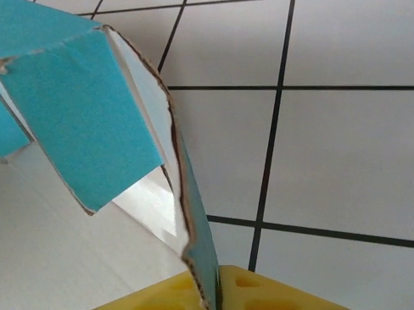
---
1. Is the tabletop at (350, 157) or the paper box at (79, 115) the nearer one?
The paper box
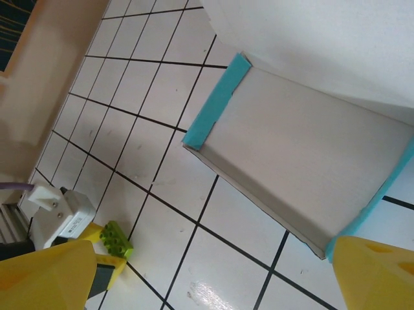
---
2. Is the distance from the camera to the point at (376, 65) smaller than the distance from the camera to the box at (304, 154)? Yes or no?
Yes
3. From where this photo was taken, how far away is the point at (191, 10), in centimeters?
42.5 cm
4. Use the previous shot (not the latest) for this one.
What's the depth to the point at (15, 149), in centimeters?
26.8 cm
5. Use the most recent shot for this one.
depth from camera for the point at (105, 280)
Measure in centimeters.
30.8 cm
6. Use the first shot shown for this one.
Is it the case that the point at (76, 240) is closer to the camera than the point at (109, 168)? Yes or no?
No
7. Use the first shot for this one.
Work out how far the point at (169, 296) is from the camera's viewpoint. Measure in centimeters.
7.1 cm
